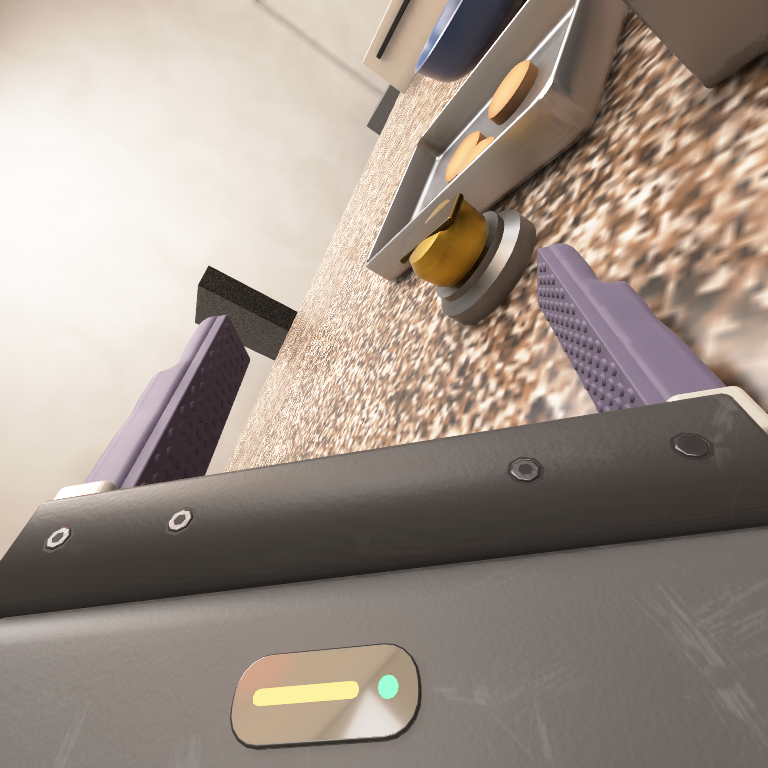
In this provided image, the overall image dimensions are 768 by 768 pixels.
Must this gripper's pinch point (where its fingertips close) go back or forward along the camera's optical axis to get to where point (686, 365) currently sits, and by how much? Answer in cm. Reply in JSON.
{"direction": "back", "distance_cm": 6.6}

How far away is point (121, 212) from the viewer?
253.9 centimetres

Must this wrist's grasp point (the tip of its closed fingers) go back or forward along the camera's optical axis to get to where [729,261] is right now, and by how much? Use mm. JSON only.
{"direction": "back", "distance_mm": 38}

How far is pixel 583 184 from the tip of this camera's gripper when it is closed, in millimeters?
111

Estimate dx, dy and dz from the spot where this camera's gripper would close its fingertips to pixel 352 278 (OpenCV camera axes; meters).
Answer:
(-0.041, -0.115, 0.443)

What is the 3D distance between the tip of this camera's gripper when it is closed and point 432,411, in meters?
0.083

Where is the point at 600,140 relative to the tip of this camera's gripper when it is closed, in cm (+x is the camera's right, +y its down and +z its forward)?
(9.5, -8.0, 4.2)

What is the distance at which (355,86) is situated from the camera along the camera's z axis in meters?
3.267

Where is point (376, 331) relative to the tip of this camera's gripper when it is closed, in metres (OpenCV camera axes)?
(-0.005, -0.019, 0.224)

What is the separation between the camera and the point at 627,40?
0.692ft

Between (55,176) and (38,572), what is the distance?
124.31 inches

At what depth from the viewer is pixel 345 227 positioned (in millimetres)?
954

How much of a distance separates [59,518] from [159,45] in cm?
364.0

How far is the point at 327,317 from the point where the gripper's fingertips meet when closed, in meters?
0.495

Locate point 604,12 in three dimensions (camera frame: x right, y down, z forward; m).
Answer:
(0.105, -0.176, 0.211)

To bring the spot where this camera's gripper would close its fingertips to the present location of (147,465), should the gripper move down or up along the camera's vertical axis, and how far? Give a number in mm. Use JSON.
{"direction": "down", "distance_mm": 44}

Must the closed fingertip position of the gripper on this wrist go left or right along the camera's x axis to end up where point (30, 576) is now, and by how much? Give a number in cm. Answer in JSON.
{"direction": "left", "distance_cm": 5.0}

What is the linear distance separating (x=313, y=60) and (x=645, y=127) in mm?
3752

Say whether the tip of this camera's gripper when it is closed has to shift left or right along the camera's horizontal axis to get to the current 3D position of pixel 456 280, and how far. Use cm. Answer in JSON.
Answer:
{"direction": "right", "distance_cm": 3.6}

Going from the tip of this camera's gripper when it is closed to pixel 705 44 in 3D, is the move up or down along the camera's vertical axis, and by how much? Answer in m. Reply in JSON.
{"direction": "up", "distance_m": 0.077}
